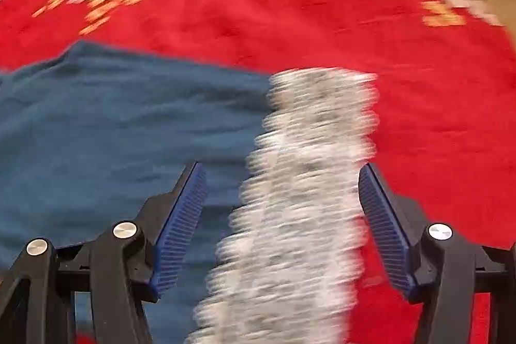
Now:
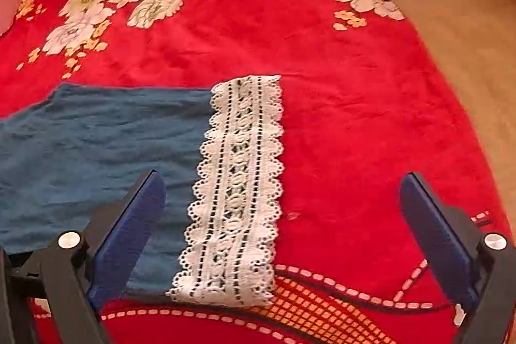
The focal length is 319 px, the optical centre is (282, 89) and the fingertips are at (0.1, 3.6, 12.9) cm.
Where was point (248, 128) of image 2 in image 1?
[324, 141]
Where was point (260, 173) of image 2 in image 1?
[337, 209]
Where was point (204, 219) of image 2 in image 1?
[243, 261]
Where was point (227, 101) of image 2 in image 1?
[295, 97]
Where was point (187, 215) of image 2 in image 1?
[215, 253]
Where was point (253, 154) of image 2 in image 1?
[328, 181]
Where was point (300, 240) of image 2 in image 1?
[381, 318]
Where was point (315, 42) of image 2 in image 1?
[401, 35]
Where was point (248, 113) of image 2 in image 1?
[325, 120]
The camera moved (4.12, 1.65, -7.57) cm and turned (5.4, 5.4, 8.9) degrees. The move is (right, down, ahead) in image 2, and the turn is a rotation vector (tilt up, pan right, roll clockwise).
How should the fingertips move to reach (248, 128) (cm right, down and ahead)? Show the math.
Match in image 1: (324, 141)
Lens distortion: small
Corrected for the turn = (324, 141) rotated by (-5.4, -5.4, -8.9) degrees = (304, 167)
Parallax in x = 304 - 248 = 56 px
Pixels from centre = 304 - 282 = 22 px
Depth = (focal length * move right - pixels from centre * move ahead) / parallax = (319 * 4.12 - 22 * (-7.57)) / 56 = (1314.28 - (-166.54)) / 56 = 1480.82 / 56 = 26.4 cm
Right of the camera = (x - centre x) * depth / focal length = (248 - 282) * 26.4 / 319 = -2.8 cm
Down from the camera = (y - centre y) * depth / focal length = (128 - 89) * 26.4 / 319 = 3.2 cm
Offset = (right, down, depth) - fingertips = (-2.8, 3.2, 26.4) - (0.1, 3.6, 12.9) = (-2.9, -0.4, 13.5) cm
Between the fingers? no
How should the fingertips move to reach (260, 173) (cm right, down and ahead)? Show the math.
Match in image 1: (337, 209)
Lens distortion: small
Corrected for the turn = (337, 209) rotated by (-5.4, -5.4, -8.9) degrees = (329, 234)
Parallax in x = 329 - 260 = 69 px
Pixels from centre = 329 - 282 = 47 px
Depth = (focal length * move right - pixels from centre * move ahead) / parallax = (319 * 4.12 - 47 * (-7.57)) / 69 = (1314.28 - (-355.79)) / 69 = 1670.07 / 69 = 24.2 cm
Right of the camera = (x - centre x) * depth / focal length = (260 - 282) * 24.2 / 319 = -1.7 cm
Down from the camera = (y - centre y) * depth / focal length = (173 - 89) * 24.2 / 319 = 6.4 cm
Offset = (right, down, depth) - fingertips = (-1.7, 6.4, 24.2) - (0.1, 3.6, 12.9) = (-1.8, 2.8, 11.3) cm
Between the fingers? no
